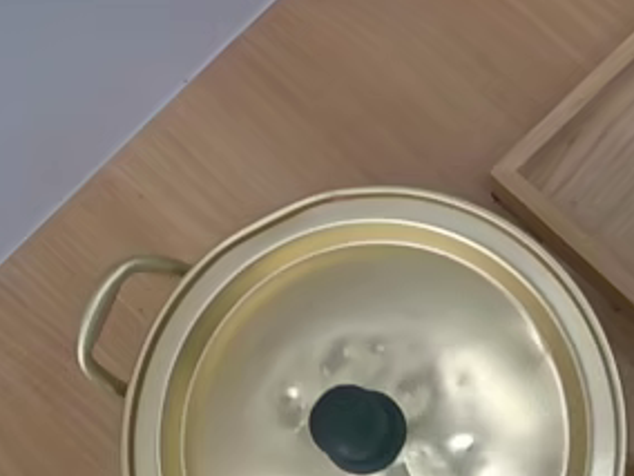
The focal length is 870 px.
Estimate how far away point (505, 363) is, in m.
0.288
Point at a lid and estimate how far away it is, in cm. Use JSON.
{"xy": [376, 385], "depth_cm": 28.9}
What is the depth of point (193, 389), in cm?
30.8
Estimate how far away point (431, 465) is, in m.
0.280
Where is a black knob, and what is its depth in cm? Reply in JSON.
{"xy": [356, 425], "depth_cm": 26.3}
